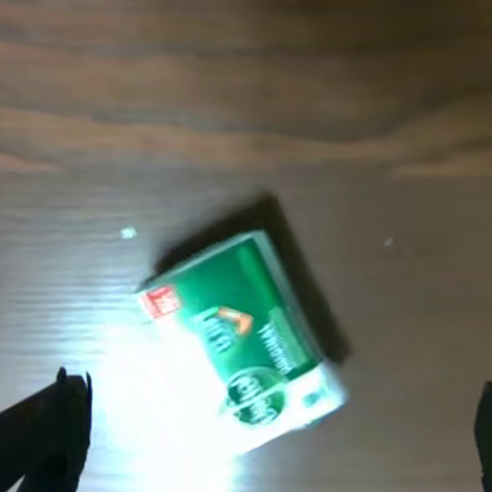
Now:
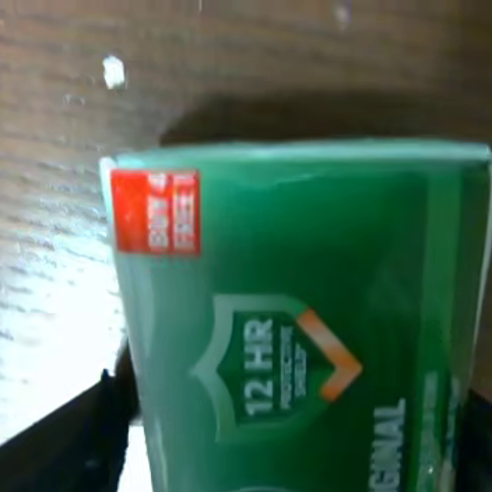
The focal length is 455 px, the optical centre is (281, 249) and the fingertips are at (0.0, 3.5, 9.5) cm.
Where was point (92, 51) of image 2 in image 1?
[117, 227]
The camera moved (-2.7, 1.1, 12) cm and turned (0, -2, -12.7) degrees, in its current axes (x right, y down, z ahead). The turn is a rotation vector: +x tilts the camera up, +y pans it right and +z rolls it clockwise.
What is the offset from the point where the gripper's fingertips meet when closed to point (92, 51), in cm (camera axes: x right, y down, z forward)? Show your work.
Match in image 1: (117, 227)
Lens distortion: small
Without the rotation = (117, 227) rotated by (0, 2, 12.7) degrees = (143, 194)
Parallax in y = 194 - 51 = 143 px
Pixels from centre = 194 - 249 = -55 px
Depth = (focal length × move down - pixels from centre × move ahead) / parallax = (455 × 1.1 - (-55) × 12) / 143 = (500.5 - (-660)) / 143 = 1160.5 / 143 = 8.1 cm
Right of the camera = (x - centre x) × depth / focal length = (92 - 281) × 8.1 / 455 = -3.4 cm
Down from the camera = (y - centre y) × depth / focal length = (51 - 249) × 8.1 / 455 = -3.5 cm
From the fingertips = (right, down, depth) - fingertips = (-3.4, -3.5, 8.1) - (0.0, 3.5, 9.5) = (-3.4, -7.0, -1.4) cm
Would closing now pinch that exact spot? no
